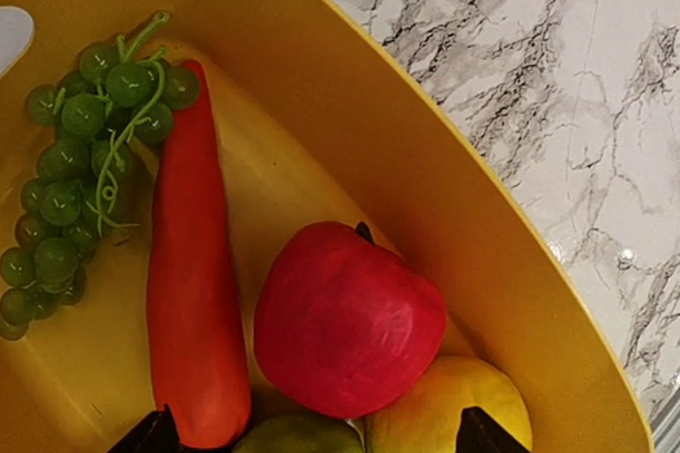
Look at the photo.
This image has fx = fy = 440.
Prompt: If a grasp were aimed at the exact centre of this view, on which side of the gripper would the green round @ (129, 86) be, left or right?
Response: left

Prompt: If you had to nudge the green round out of the gripper's reach, which direction, right or left, in the camera frame would you nudge it?
Response: left

